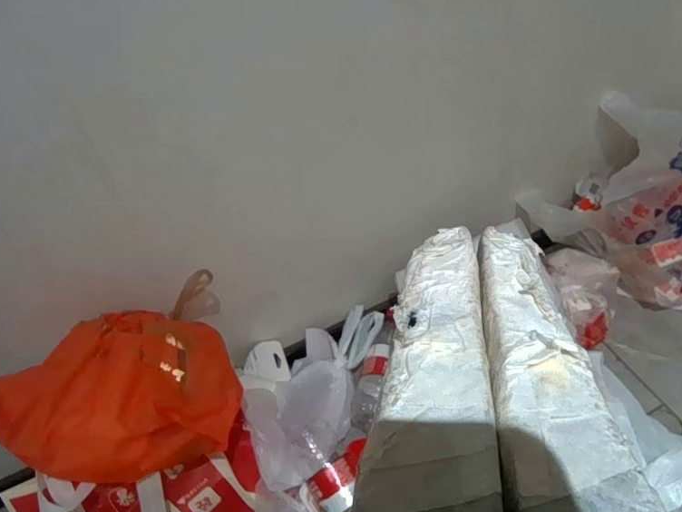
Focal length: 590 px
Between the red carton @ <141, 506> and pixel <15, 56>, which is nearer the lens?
Pixel <15, 56>
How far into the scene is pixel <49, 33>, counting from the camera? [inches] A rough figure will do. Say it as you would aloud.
Twenty-two inches
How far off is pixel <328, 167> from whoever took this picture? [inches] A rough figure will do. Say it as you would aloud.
Thirty inches
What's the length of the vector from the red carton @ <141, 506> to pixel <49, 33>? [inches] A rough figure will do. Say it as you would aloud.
Nineteen inches
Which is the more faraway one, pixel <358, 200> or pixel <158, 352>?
Pixel <358, 200>
